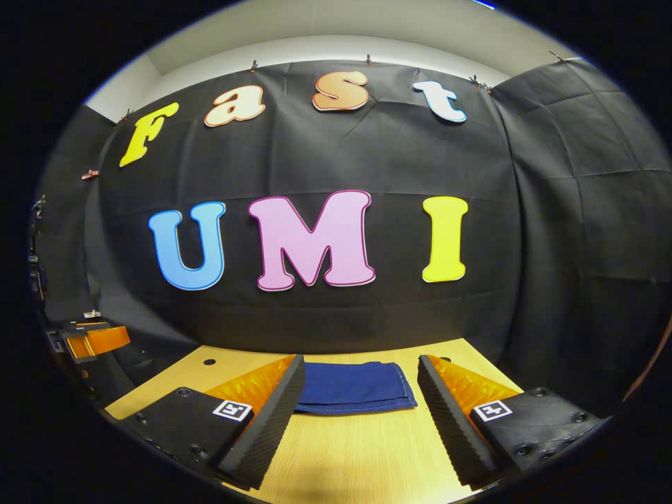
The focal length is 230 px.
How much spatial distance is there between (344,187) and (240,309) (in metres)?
0.559

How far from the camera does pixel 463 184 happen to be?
0.675 metres

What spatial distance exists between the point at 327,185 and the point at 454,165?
18.17 inches

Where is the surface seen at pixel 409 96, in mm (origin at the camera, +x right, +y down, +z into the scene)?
(265, -691, 645)

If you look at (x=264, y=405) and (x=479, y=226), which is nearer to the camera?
(x=264, y=405)

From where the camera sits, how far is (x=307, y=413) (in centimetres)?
41.2

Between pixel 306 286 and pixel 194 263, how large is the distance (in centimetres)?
40.3

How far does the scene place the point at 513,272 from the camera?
705 mm

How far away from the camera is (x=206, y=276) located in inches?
26.30

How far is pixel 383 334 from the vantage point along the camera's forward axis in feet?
2.357

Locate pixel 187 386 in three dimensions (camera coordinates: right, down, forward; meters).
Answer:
(-0.501, 0.484, 0.493)

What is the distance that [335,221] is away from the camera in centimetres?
65.7

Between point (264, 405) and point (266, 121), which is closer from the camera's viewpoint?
point (264, 405)

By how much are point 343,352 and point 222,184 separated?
2.545 feet

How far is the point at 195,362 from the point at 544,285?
4.481 ft

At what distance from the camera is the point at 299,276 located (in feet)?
2.213

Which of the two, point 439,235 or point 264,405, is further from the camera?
point 439,235

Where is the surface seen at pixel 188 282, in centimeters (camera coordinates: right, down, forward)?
(-52.2, 11.6, 66.9)

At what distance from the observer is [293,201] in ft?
2.159

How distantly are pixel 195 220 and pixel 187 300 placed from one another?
1.075 feet

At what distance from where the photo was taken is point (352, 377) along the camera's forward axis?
22.05 inches
